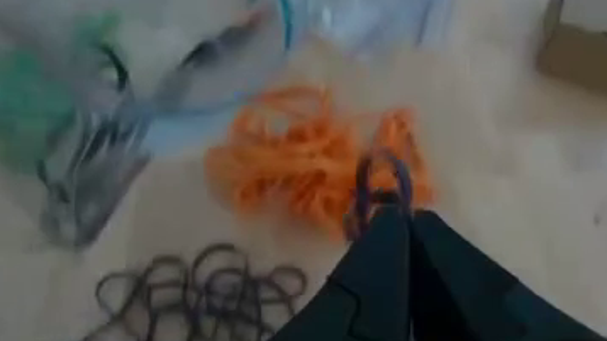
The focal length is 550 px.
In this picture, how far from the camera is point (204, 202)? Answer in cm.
About 35.8 cm.
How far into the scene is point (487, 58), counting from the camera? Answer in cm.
About 45.8 cm.
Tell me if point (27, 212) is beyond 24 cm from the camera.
Yes.
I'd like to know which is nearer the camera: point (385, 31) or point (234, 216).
Point (234, 216).
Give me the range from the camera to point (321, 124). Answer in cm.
About 38.0 cm.
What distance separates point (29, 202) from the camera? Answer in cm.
About 34.9 cm.
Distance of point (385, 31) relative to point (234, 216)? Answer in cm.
About 21.8 cm.
